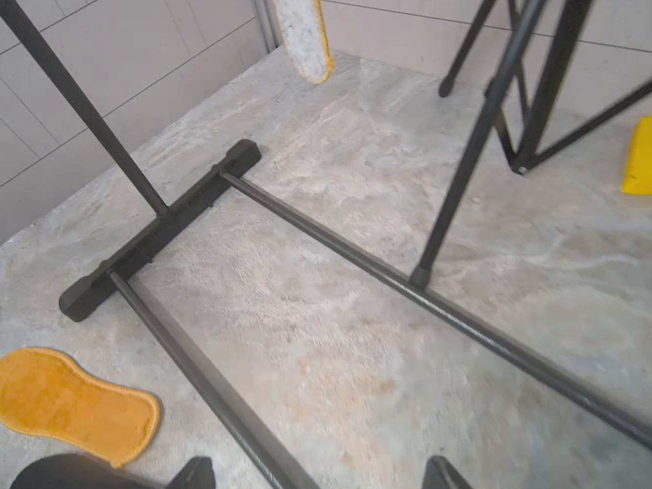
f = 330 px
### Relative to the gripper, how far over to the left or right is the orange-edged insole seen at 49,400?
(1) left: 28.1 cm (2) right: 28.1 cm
(1) left: 28.1 cm

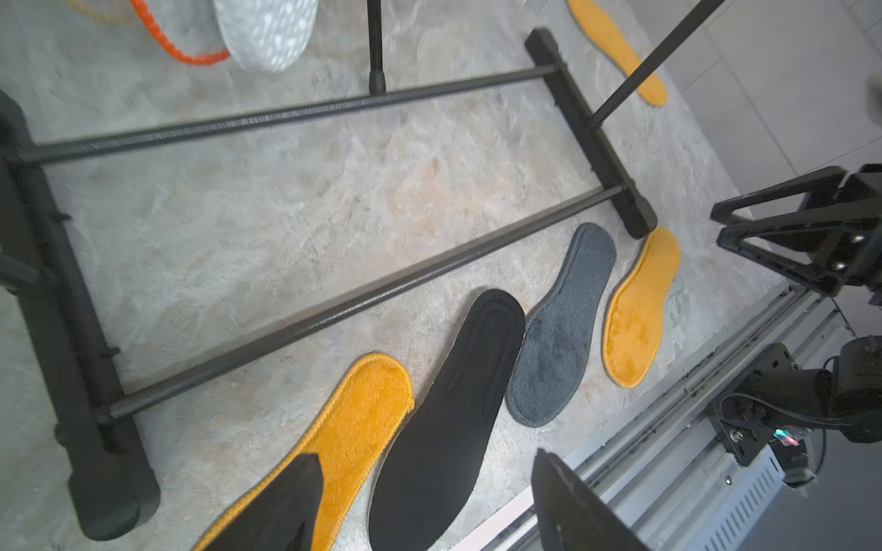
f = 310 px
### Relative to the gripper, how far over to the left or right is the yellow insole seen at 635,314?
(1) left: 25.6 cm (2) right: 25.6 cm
(2) right: 25.6 cm

